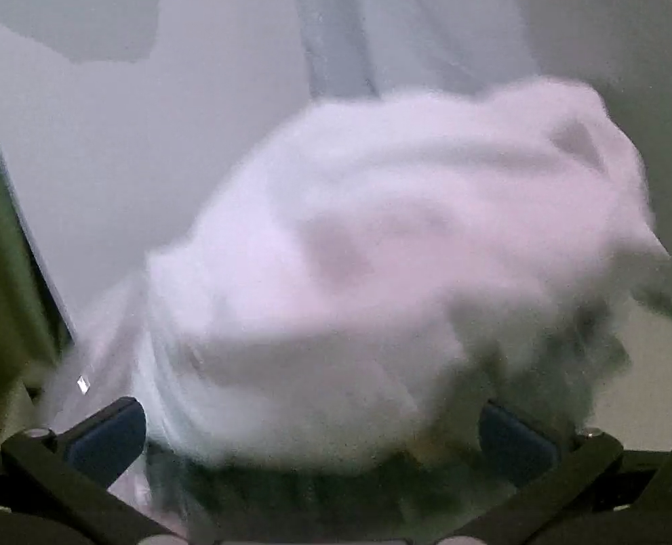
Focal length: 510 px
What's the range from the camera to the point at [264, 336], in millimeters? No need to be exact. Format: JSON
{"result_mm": 230}
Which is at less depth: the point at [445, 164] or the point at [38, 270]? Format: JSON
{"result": "point at [445, 164]"}
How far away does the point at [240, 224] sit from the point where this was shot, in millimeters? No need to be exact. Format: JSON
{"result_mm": 306}
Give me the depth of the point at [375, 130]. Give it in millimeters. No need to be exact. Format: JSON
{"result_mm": 299}
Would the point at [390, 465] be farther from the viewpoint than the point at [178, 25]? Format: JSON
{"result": false}
